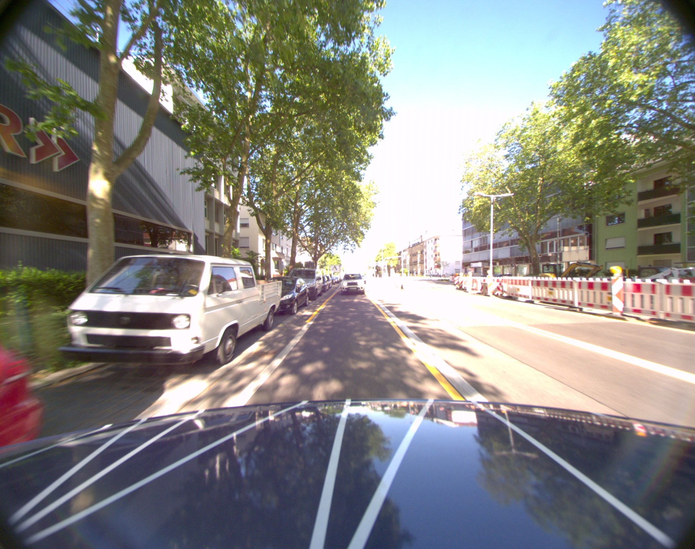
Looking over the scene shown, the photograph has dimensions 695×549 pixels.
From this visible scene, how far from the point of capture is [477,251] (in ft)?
188

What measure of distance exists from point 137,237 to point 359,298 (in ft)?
44.3

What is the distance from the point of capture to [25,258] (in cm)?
914

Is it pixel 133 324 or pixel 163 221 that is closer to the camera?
pixel 133 324

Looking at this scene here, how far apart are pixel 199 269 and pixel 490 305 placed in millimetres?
11308

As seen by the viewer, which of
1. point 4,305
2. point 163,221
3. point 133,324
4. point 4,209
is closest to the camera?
point 133,324

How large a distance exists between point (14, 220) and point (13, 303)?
15.3 feet

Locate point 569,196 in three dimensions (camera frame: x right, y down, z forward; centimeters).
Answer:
(2072, -753, 2291)

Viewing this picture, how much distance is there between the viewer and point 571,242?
109 ft

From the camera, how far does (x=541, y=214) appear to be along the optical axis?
26231 mm

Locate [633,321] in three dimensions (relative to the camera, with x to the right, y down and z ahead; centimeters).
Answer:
(805, 124, 691)

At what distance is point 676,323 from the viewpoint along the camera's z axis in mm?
5873

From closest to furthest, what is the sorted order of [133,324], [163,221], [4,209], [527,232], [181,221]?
[133,324]
[4,209]
[163,221]
[181,221]
[527,232]

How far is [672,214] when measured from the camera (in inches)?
939

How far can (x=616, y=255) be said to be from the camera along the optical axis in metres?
28.0

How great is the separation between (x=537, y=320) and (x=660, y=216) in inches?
1330

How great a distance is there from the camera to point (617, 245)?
27916 mm

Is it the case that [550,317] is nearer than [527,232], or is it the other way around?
[550,317]

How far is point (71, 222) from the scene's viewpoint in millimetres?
10708

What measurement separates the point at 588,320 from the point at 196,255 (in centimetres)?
2292

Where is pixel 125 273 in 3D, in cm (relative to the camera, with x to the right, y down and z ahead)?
(-342, -6, 374)

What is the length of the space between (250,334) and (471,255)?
6374cm

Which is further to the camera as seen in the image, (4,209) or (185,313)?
(4,209)
